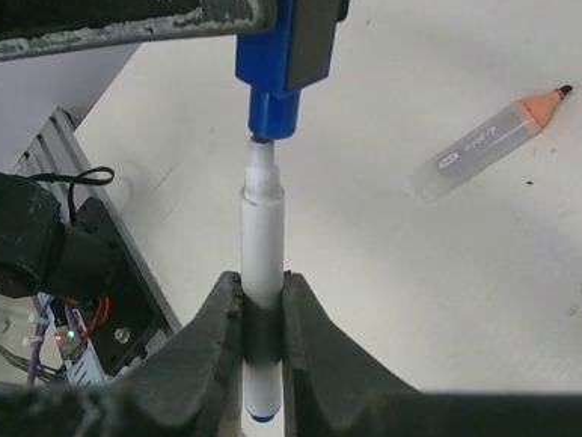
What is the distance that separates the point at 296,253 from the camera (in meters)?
0.411

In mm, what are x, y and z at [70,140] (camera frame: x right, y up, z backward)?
(-263, 93, -689)

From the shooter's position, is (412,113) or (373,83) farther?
(373,83)

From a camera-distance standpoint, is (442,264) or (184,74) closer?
(442,264)

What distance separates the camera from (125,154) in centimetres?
60.0

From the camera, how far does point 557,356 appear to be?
287 millimetres

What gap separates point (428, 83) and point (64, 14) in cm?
32.8

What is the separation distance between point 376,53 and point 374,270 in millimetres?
173

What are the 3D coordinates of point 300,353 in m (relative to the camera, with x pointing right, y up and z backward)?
(0.002, -0.021, -0.092)

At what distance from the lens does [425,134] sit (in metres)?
0.385

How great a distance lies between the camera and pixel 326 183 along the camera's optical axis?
0.421 metres

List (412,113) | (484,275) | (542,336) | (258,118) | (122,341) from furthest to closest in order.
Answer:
(122,341) → (412,113) → (484,275) → (542,336) → (258,118)

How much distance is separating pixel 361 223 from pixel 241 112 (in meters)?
0.179

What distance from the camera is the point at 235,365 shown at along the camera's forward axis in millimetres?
104

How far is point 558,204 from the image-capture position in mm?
316

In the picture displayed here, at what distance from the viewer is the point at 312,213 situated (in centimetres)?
41.7

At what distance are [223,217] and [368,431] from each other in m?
0.434

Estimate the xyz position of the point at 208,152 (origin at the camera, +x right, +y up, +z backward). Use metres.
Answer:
(-0.073, 0.058, -0.517)

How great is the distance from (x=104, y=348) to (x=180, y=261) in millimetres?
100

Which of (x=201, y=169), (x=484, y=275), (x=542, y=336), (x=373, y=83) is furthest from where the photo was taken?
(x=201, y=169)

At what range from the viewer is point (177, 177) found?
53.1 cm

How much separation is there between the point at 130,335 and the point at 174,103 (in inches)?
9.34
